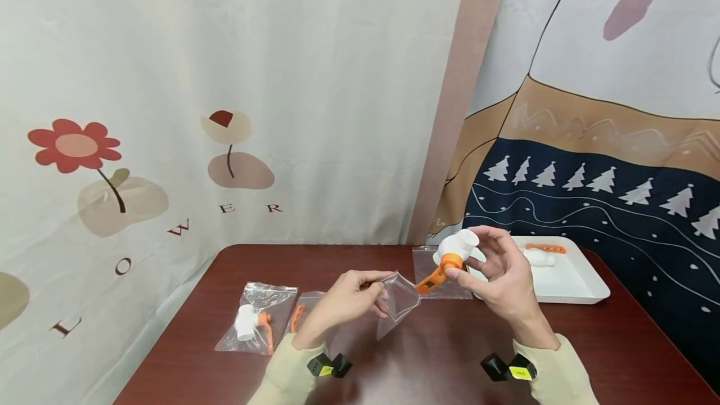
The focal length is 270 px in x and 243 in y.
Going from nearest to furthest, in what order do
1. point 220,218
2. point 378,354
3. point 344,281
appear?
point 344,281 < point 378,354 < point 220,218

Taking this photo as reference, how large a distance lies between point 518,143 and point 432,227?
0.287m

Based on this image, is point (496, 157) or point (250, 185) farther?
point (250, 185)

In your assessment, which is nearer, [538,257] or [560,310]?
[560,310]

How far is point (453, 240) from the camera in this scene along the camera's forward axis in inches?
14.52

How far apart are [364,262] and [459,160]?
1.203 feet

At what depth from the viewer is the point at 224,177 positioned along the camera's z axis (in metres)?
0.597

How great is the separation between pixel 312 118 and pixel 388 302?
1.267 ft

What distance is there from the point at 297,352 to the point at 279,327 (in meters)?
0.238

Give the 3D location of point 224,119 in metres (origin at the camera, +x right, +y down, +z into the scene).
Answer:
(-0.274, -0.172, 0.499)

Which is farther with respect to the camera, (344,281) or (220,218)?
(220,218)

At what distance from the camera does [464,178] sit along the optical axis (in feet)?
1.946

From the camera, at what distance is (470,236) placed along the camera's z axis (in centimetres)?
36.4

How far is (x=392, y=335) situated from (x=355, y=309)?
22.2 centimetres

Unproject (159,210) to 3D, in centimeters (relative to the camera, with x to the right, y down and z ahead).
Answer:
(-43.0, 2.0, 54.2)

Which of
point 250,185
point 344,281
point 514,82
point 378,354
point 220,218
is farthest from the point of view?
point 220,218

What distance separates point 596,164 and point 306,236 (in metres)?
0.695

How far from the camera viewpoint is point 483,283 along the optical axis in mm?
323

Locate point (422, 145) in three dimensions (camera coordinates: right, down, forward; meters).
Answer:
(0.102, -0.122, 0.518)

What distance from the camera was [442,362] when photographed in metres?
0.477

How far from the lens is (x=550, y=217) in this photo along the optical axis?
2.136 feet

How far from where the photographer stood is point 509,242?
0.353 metres

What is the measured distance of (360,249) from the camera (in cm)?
73.2
